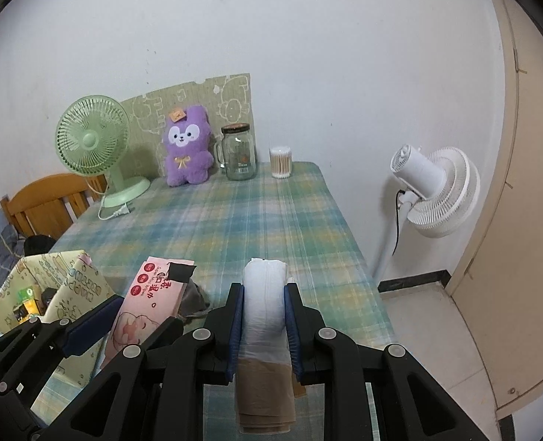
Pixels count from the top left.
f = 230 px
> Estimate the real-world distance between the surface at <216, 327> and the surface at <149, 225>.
Roughly 16.9 in
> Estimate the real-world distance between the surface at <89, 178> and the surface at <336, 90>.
Roughly 34.1 in
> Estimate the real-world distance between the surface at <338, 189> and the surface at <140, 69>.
Roughly 29.4 in
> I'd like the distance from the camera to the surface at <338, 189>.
Roughly 29.2 in
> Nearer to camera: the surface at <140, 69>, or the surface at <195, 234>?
The surface at <195, 234>
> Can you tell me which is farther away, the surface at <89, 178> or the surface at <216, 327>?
The surface at <89, 178>
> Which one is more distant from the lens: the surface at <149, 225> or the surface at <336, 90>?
The surface at <336, 90>
